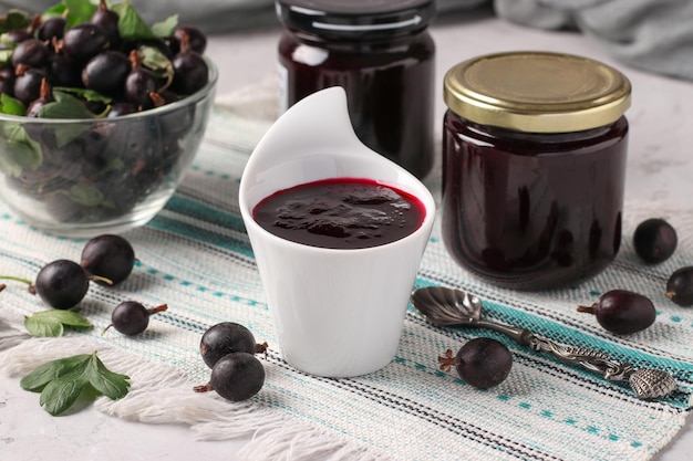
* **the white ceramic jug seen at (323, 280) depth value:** 51cm
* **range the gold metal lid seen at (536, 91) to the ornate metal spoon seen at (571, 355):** 10cm
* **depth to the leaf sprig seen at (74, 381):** 52cm
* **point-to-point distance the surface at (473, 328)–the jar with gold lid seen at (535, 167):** 6cm
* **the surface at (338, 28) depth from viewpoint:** 62cm
